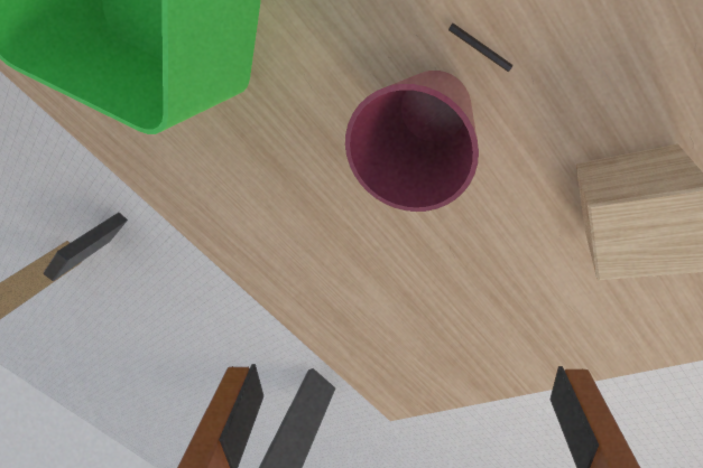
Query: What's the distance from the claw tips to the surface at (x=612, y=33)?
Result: 22.7 cm
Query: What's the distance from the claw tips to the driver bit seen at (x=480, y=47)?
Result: 20.7 cm
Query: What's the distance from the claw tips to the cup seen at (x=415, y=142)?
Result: 19.4 cm
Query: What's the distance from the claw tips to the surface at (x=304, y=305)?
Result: 34.2 cm
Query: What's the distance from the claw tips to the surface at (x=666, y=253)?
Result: 19.4 cm
